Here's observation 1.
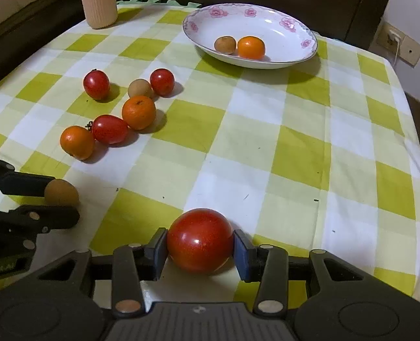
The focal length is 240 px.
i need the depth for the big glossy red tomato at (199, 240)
Along the camera's viewing axis, the big glossy red tomato at (199, 240) is 12.2 centimeters out.
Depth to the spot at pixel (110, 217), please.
Along the camera's viewing axis, the spot at pixel (110, 217) is 17.5 centimeters out.
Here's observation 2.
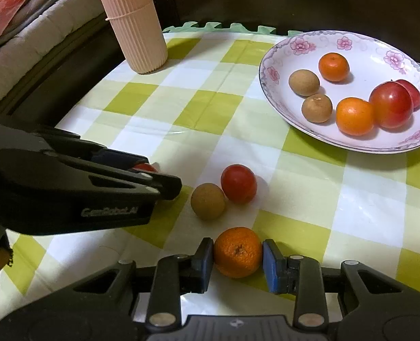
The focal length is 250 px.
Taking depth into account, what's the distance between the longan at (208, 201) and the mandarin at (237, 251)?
The segment joining the longan at (208, 201) and the mandarin at (237, 251) has a length of 5.2 centimeters.
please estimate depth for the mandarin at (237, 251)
In this image, the depth of the mandarin at (237, 251) is roughly 13.3 centimeters.
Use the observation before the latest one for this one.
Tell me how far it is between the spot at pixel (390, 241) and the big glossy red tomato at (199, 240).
Going straight from the spot at pixel (390, 241) to the big glossy red tomato at (199, 240) covers 17.9 centimeters.
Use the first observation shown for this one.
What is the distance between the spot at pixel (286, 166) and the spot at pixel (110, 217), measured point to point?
The straight-line distance between the spot at pixel (286, 166) and the spot at pixel (110, 217) is 15.4 centimeters.
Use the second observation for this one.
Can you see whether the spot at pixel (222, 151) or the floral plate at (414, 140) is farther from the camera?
When the spot at pixel (222, 151) and the floral plate at (414, 140) are compared by camera distance, the farther is the spot at pixel (222, 151).
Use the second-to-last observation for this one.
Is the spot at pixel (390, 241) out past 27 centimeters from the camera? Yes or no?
No.
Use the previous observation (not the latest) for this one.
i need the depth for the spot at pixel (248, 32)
The spot at pixel (248, 32) is at a depth of 32.0 centimeters.
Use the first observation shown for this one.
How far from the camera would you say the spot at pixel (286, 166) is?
The z-distance from the camera to the spot at pixel (286, 166) is 20.8 centimeters.
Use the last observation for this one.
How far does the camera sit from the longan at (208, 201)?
By my estimate, the longan at (208, 201) is 17.7 centimeters from the camera.
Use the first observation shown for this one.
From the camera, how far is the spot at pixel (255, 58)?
Looking through the camera, the spot at pixel (255, 58) is about 26.2 centimeters away.
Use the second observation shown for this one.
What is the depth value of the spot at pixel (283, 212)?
From where the picture was taken, the spot at pixel (283, 212) is about 17.9 centimeters away.
